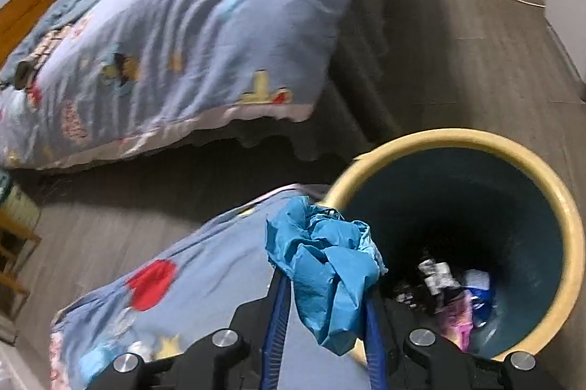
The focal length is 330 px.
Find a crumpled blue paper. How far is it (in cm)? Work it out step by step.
Position in the image: (328, 271)
Edges: (293, 289), (375, 245)
Apparent size = √((375 - 293)² + (289 - 245)²) = 93 px
True size ≈ 3.3 cm
Depth = focal length × true size / apparent size = 330 × 3.3 / 93 = 11.7 cm
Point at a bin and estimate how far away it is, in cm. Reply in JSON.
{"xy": [571, 233], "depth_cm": 23.1}
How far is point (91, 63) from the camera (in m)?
0.566
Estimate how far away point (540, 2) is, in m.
0.867
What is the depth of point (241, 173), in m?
0.805
